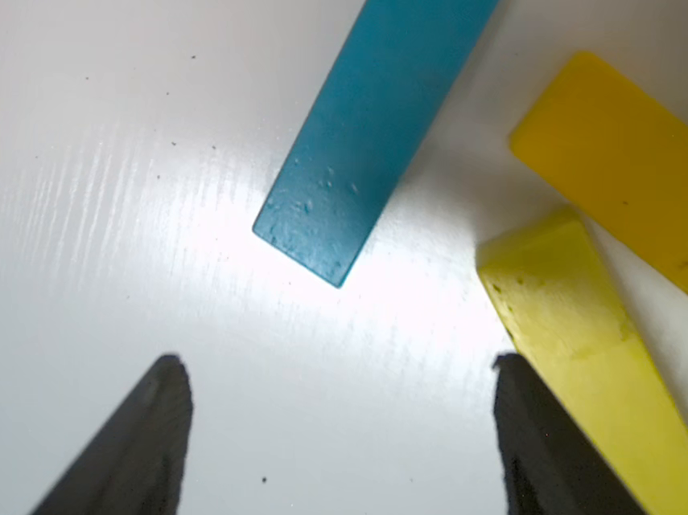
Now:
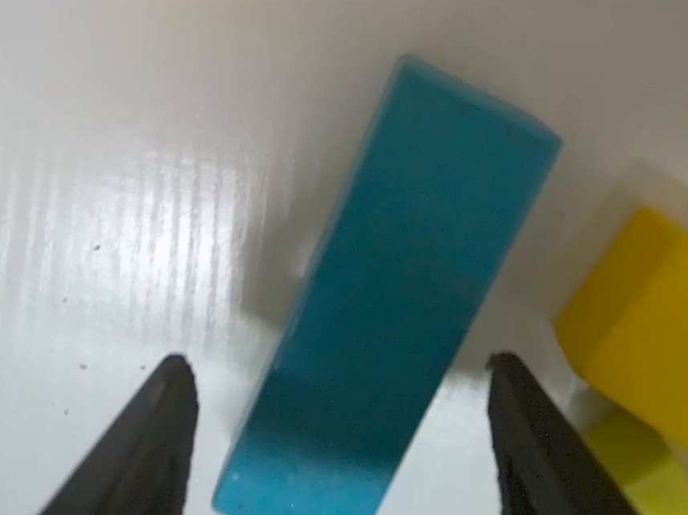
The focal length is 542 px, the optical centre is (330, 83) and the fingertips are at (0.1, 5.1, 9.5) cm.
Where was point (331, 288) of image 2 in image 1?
[342, 75]
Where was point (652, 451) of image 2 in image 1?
[560, 211]
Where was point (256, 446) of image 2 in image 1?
[284, 186]
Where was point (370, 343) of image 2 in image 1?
[367, 118]
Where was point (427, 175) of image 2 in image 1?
[415, 1]
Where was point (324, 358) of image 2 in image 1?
[335, 126]
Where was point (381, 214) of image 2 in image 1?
[381, 26]
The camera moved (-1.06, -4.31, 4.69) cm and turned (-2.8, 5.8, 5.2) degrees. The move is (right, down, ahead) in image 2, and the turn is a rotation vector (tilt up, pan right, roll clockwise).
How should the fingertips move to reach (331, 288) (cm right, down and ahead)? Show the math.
In image 1: (342, 75)
Lens distortion: small
Corrected for the turn = (342, 75) rotated by (2.8, -5.8, -5.2) degrees = (285, 50)
Shift in y = 50 - 288 = -238 px
Pixels from centre = 50 - 83 = -33 px
Depth = (focal length * move down - pixels from centre * move ahead) / shift = (542 * (-4.31) - (-33) * 4.69) / (-238) = (-2336.02 - (-154.77)) / (-238) = -2181.25 / (-238) = 9.2 cm
Right of the camera ~ 0.0 cm
Down from the camera ~ 3.2 cm
From the fingertips = (right, down, depth) - fingertips = (0.0, 3.2, 9.2) - (0.1, 5.1, 9.5) = (-0.1, -1.9, -0.3) cm
Between the fingers? maybe
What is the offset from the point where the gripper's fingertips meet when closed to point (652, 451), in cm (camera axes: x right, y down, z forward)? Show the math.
In image 1: (560, 211)
Lens distortion: small
Corrected for the turn = (560, 211) rotated by (2.8, -5.8, -5.2) degrees = (505, 161)
Shift in y = 161 - 451 = -290 px
Pixels from centre = 161 - 83 = 78 px
Depth = (focal length * move down - pixels from centre * move ahead) / shift = (542 * (-4.31) - 78 * 4.69) / (-290) = (-2336.02 - 365.82) / (-290) = -2701.84 / (-290) = 9.3 cm
Right of the camera ~ 5.5 cm
Down from the camera ~ 5.9 cm
From the fingertips = (right, down, depth) - fingertips = (5.5, 5.9, 9.3) - (0.1, 5.1, 9.5) = (5.4, 0.8, -0.2) cm
Between the fingers? no
